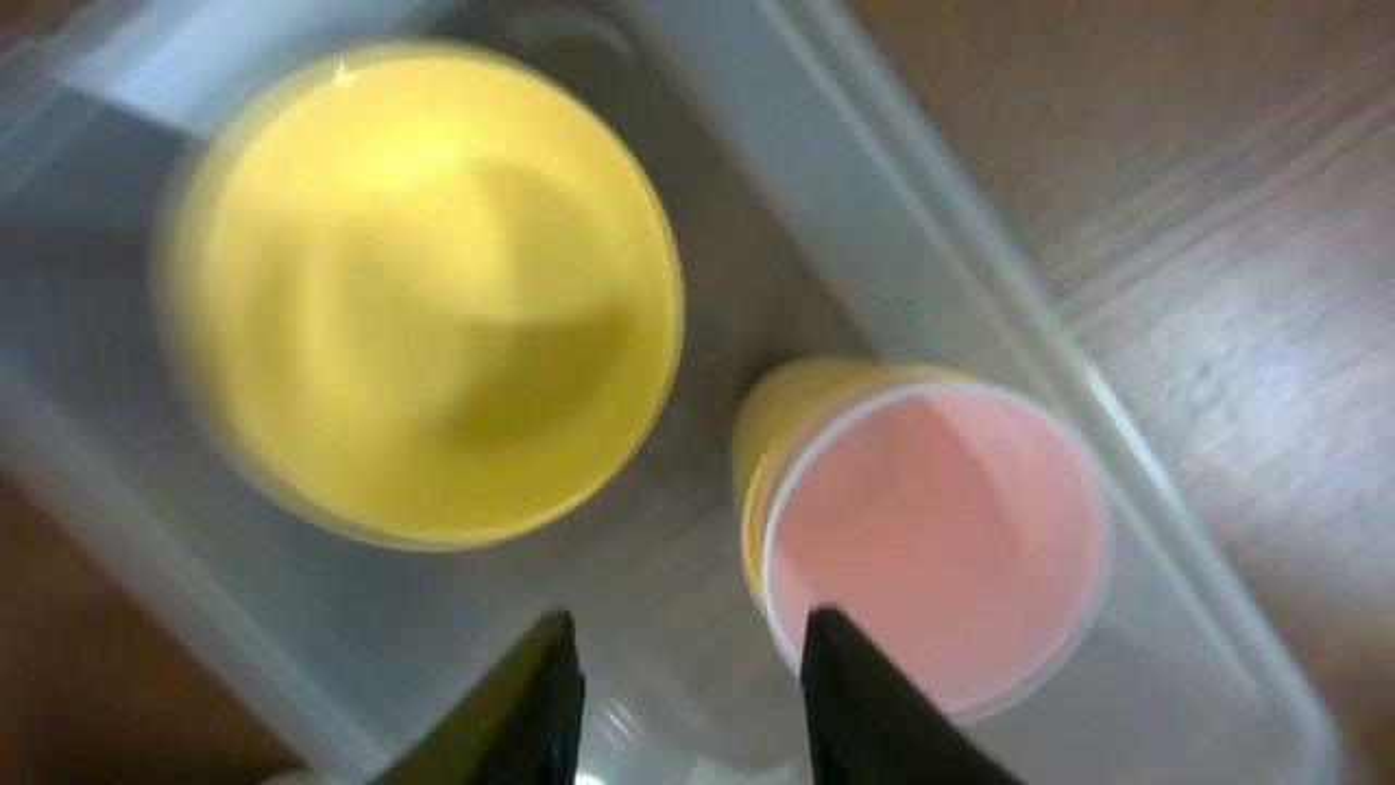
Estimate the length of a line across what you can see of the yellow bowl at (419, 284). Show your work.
Actual size ≈ 12.5 cm
Edges: (245, 111), (602, 483)
Apparent size = √((602 − 245)² + (483 − 111)²) = 516 px
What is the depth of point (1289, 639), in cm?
27.8
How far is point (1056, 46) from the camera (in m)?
0.241
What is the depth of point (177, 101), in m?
0.168
